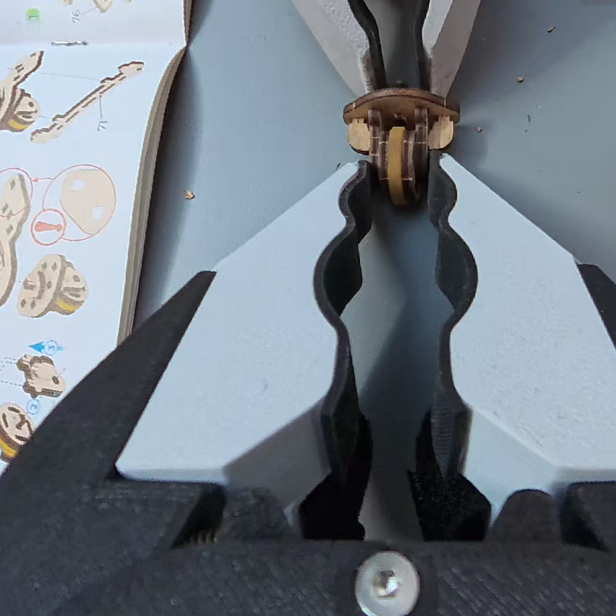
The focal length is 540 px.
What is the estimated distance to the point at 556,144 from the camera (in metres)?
0.138

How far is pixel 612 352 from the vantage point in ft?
0.244

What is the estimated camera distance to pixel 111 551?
0.067m

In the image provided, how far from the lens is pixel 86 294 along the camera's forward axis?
6.54 inches

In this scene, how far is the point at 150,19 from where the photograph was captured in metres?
0.176

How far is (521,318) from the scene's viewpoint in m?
0.081

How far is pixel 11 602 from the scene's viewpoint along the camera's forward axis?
0.214ft

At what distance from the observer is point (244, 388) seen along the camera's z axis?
0.080 meters

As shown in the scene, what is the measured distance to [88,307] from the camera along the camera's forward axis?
166 millimetres
